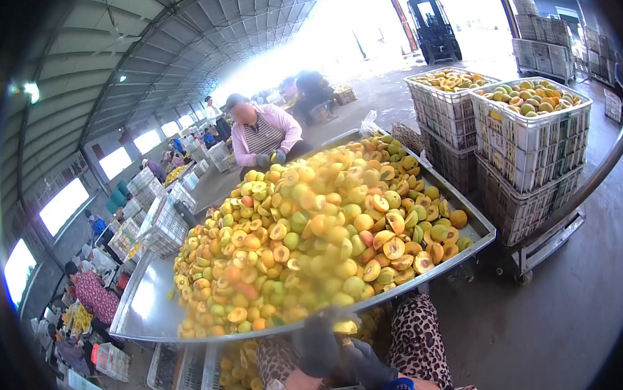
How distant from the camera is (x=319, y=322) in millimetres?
317

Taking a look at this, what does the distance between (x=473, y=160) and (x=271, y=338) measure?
3.558 ft

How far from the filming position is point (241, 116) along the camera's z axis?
148.5 centimetres

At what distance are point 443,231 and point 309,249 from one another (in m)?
0.43

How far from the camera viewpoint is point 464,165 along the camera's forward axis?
81.3 cm

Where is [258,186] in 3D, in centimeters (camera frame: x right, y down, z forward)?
(-23.4, -3.7, 93.0)

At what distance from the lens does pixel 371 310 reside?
0.70 m

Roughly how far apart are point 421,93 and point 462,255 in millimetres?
874

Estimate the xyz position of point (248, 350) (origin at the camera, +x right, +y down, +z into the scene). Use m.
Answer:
(-0.272, 0.637, 0.689)

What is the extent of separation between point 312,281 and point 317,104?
3596 millimetres

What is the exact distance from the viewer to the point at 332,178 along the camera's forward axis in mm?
789

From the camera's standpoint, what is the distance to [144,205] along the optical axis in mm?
3259

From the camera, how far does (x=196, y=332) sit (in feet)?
2.11

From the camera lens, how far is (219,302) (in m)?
0.68

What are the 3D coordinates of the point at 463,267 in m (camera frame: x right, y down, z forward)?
(0.736, 0.354, 0.808)

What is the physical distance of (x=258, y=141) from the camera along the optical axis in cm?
156.7
